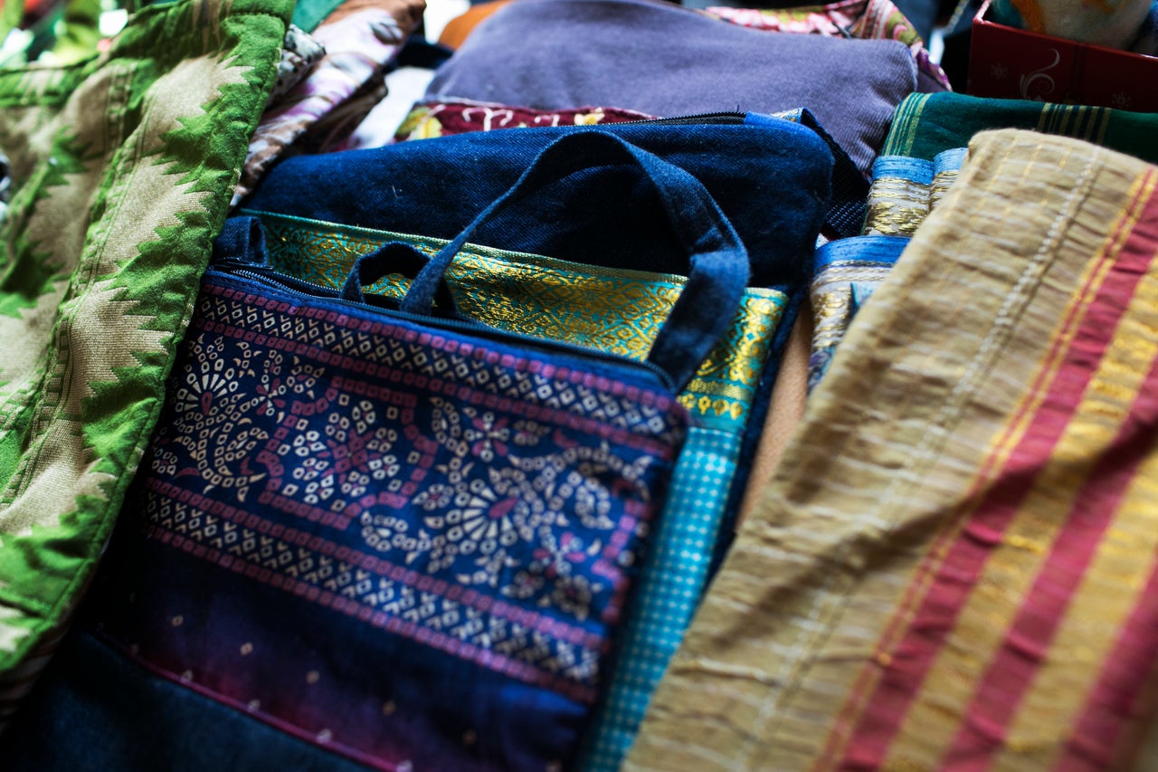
> Camera-to-bag handle at pixel (685, 218) range in inches? Format: JSON
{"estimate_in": 20.5}
> Hey, how wide's the bag handle at pixel (685, 218) in inches? Format: JSON
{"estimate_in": 5.2}
> Find the real distance, not the image one, between the bag handle at pixel (685, 218) and the blue velvet tote bag at pixel (583, 202). Answer in inches. Format: JSON
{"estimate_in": 2.7}
